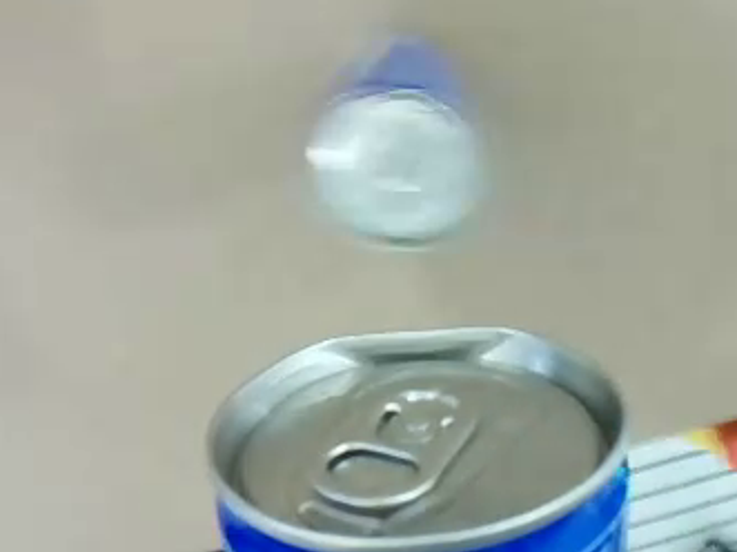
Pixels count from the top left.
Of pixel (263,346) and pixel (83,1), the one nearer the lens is pixel (83,1).
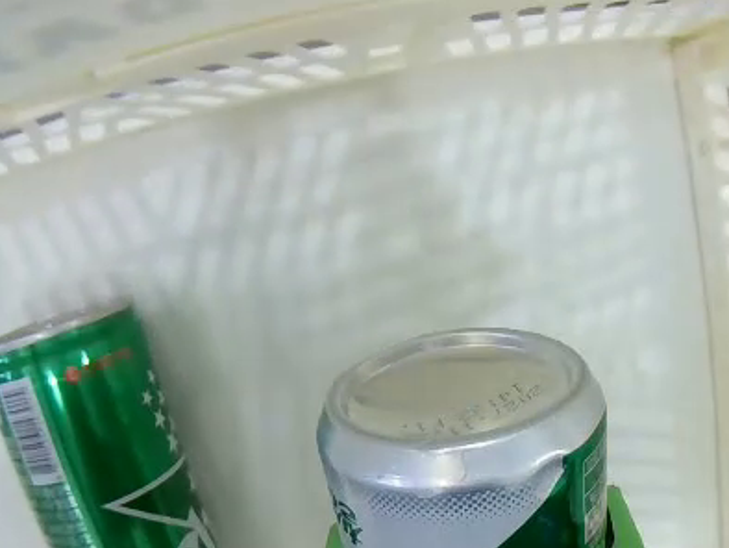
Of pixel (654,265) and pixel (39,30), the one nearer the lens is pixel (39,30).
